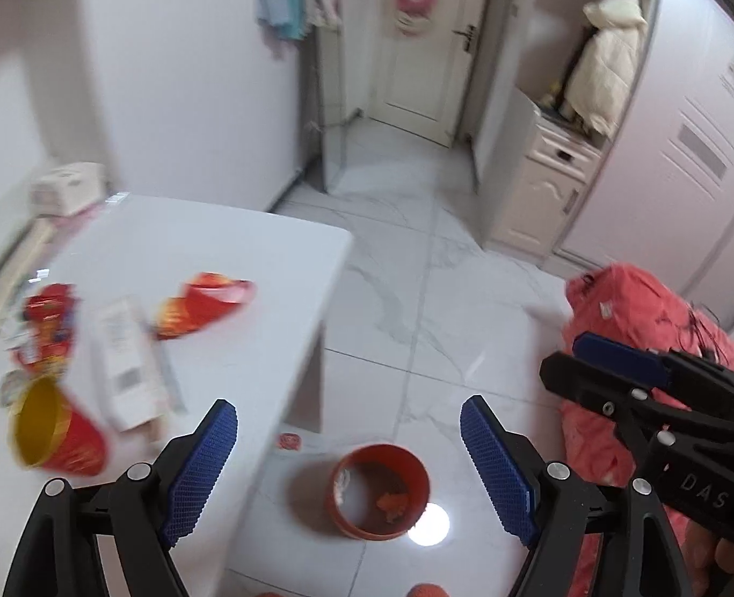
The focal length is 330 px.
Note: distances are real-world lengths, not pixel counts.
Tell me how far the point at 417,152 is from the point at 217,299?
2.35 meters

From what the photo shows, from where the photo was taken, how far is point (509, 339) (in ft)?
4.12

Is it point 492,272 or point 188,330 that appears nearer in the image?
point 188,330

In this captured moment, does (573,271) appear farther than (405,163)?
No

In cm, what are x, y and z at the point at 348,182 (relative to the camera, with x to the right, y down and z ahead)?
(-10.1, -68.2, 186.1)

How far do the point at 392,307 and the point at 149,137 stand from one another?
1022mm

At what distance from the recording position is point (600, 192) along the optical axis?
118.1cm

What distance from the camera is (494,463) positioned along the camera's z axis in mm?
82

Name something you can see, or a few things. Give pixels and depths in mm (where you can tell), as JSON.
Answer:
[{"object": "red paper cup", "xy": [56, 439]}, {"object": "white table", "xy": [241, 253], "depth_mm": 356}, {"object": "white marble floor", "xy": [402, 329], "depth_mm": 1218}, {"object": "flat white carton", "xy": [131, 364], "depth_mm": 191}, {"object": "red bedspread", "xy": [633, 329]}, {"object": "crumpled red-orange wrapper", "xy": [206, 304], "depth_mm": 266}]

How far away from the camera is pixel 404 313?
4.158 feet

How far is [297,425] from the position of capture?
36.31 inches

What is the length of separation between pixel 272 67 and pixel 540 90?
132.2 centimetres

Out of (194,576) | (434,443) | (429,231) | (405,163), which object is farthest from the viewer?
(405,163)

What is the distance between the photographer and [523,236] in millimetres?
1486

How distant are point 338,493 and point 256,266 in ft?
2.39

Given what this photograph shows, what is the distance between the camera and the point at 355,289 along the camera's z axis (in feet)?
4.32

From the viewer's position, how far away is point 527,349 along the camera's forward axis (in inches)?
48.45

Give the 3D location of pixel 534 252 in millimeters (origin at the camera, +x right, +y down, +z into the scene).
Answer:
(866, -248, 1538)
